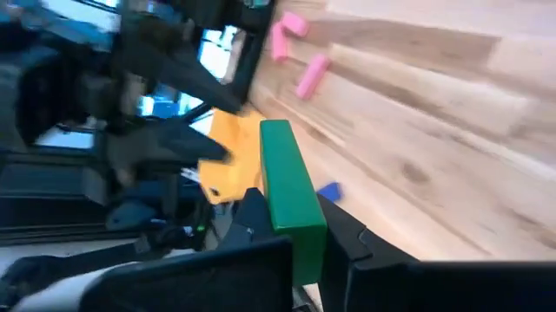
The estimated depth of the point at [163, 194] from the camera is 86.6 inches.
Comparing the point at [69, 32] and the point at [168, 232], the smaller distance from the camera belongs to the point at [69, 32].
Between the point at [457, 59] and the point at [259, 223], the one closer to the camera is the point at [259, 223].
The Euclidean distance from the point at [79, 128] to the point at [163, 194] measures 86.1 inches.
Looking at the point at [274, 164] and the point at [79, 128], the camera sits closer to the point at [274, 164].
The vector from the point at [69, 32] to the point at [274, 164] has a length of 6.7 inches.
